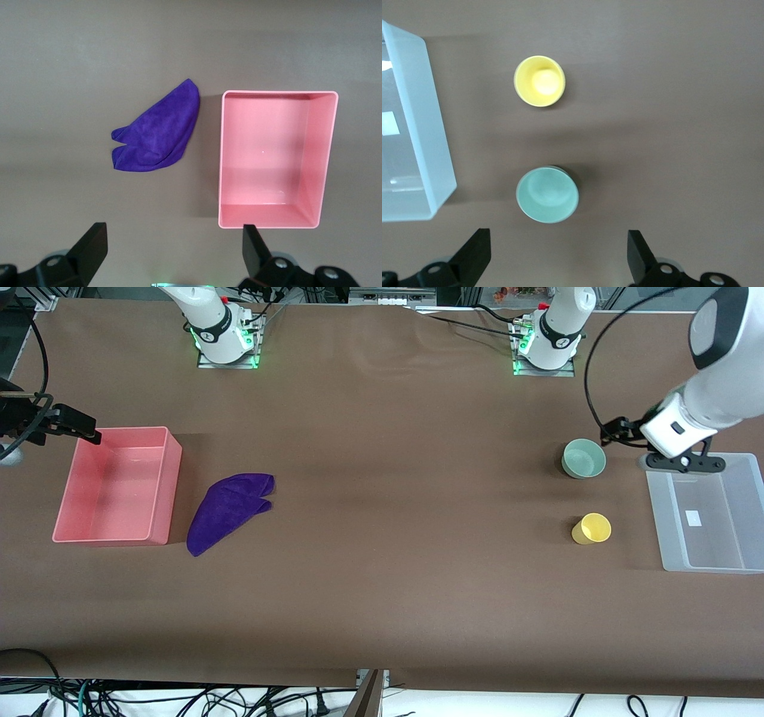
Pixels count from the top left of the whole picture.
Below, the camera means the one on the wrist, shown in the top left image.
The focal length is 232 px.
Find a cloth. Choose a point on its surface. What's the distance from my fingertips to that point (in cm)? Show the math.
Where the fingertips would meet: at (177, 228), depth ≈ 16.4 cm
Cloth: at (158, 132), depth ≈ 58.7 cm
Ahead = object depth − fingertip depth = 58.7 − 16.4 = 42.3 cm
Right of the fingertips ≈ -7.5 cm
Down from the fingertips ≈ -9.0 cm
Total distance = √(ahead² + right² + down²) = √(42.3² + (-7.5)² + (-9.0)²) = 43.9 cm
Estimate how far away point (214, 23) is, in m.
0.54
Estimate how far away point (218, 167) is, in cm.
62.2
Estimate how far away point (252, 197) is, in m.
0.64
